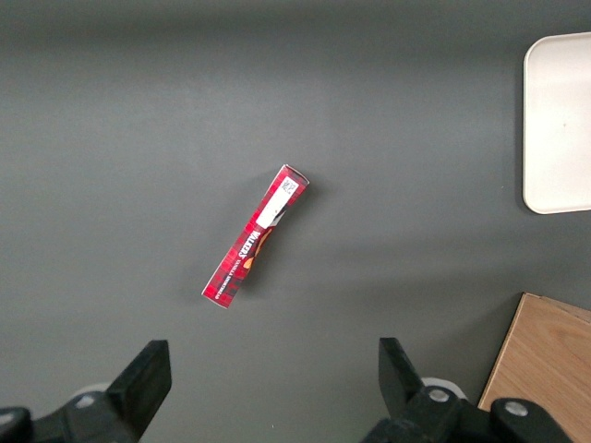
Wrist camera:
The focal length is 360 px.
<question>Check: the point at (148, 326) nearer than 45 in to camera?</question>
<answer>yes</answer>
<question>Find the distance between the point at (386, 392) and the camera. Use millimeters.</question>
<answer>126 mm</answer>
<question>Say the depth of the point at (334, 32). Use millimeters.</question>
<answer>519 mm</answer>
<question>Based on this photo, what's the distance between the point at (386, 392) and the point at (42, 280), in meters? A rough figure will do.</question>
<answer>0.63 m</answer>
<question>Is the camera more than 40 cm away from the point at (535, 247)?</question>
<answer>yes</answer>
